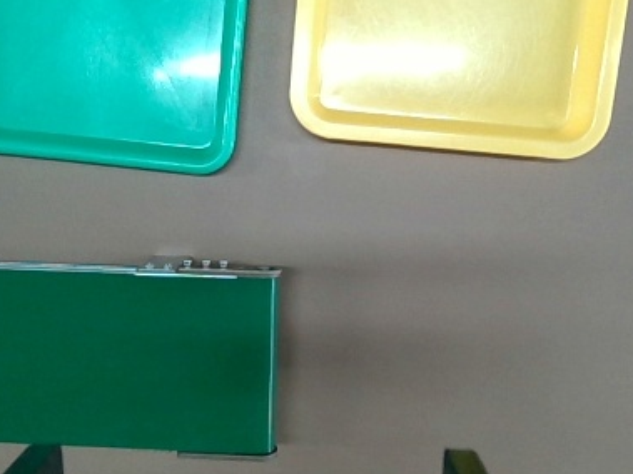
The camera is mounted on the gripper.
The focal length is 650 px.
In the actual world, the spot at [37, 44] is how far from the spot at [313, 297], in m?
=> The straight-line distance between the spot at [37, 44] and the spot at [313, 297] is 0.330 m.
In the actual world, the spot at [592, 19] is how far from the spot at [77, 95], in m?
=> The straight-line distance between the spot at [592, 19] and the spot at [77, 95] is 0.445 m.
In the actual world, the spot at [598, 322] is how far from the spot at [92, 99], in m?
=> The straight-line distance between the spot at [598, 322] and the spot at [92, 99] is 0.492 m.
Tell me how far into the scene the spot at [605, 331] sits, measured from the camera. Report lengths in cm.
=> The z-distance from the camera to the spot at [605, 331] is 58.5 cm.
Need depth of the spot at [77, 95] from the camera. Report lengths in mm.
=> Along the camera's viewing axis, the spot at [77, 95] is 562 mm out.
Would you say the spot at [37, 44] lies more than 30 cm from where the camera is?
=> yes
